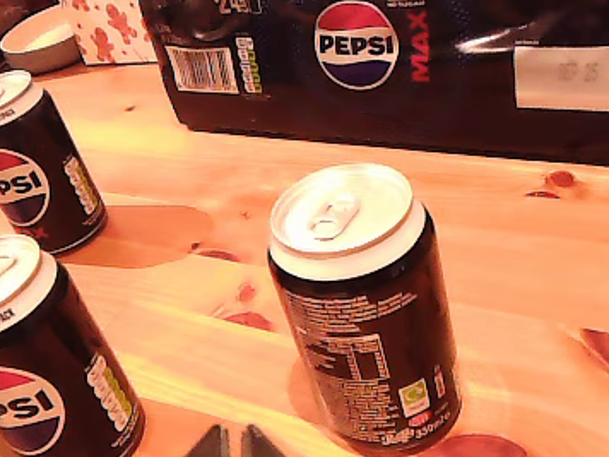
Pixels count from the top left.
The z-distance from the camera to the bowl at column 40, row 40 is 33 in.
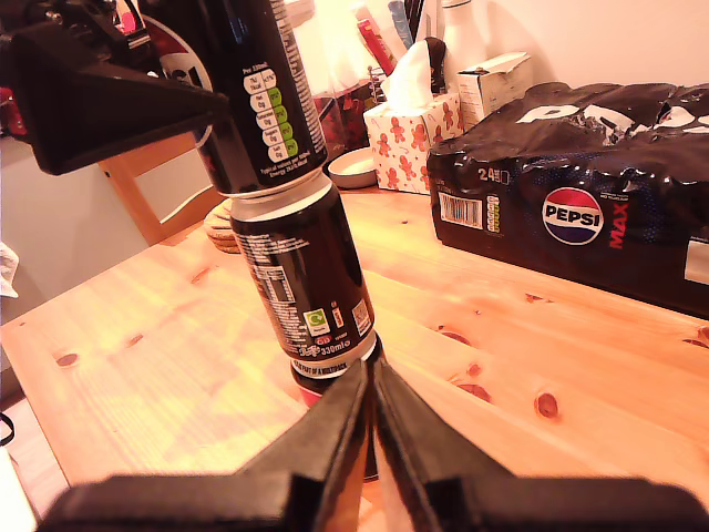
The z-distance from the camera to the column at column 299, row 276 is 11 in.
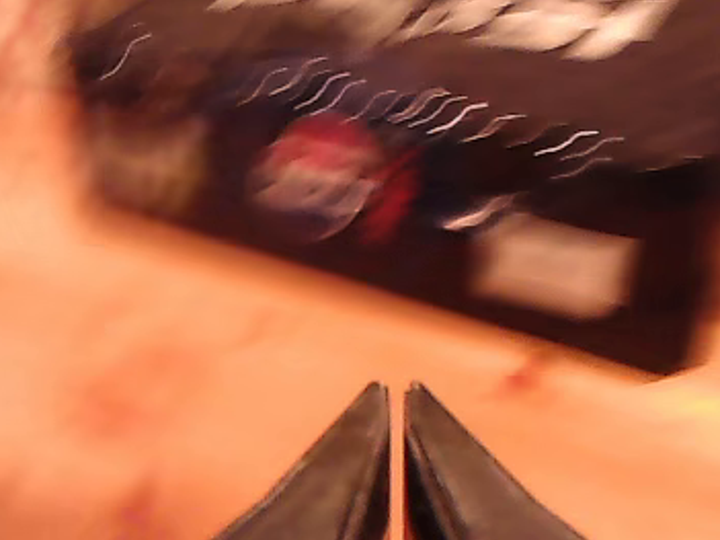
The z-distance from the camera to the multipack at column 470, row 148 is 17 in.
